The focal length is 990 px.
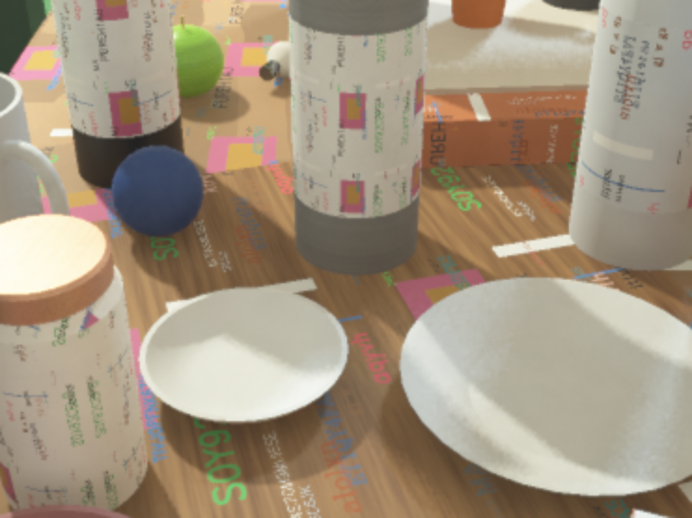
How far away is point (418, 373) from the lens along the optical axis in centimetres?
48.8

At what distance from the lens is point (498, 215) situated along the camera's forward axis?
643mm

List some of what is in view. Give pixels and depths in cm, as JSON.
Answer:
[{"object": "jar", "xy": [53, 362], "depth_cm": 37.4}, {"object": "plate", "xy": [567, 386], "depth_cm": 50.0}]

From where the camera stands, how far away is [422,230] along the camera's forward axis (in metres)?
0.627

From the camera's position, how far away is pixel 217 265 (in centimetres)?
59.4

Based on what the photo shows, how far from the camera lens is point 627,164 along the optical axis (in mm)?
557
